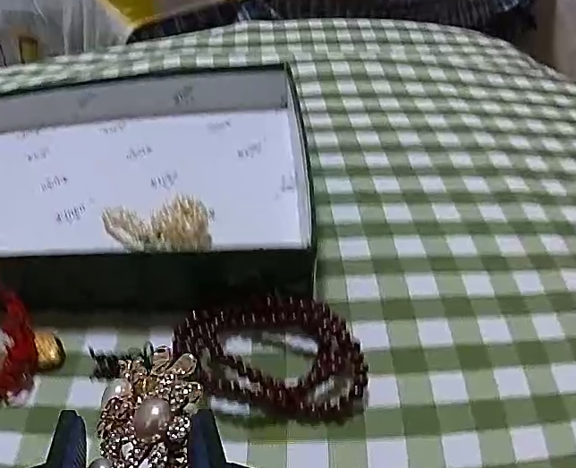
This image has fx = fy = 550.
**depth from camera for the spot at pixel (112,365)
Report lengths in centimetres.**
The range from the camera to the spot at pixel (112,365) is 21.2 cm.

**what is distance of the spot at pixel (176,278) to the camera
Report lengths in centimetres.**
Relative to the camera, the spot at pixel (176,278) sits at a depth of 22.4 cm.

**Check whether the spot at pixel (156,115) lies at a greater depth than the spot at pixel (135,307). Yes or no?**
yes

**How far back from the lens is the spot at pixel (133,151) in centimetres?**
The spot at pixel (133,151) sits 35.6 cm from the camera.

**Quick one: depth of the spot at pixel (375,345) in centimetres?**
The camera is separated from the spot at pixel (375,345) by 22.6 cm.

**How much distance separates the camera from the spot at pixel (8,110) in centimetres?**
From the lens, the spot at pixel (8,110) is about 38.7 cm away.

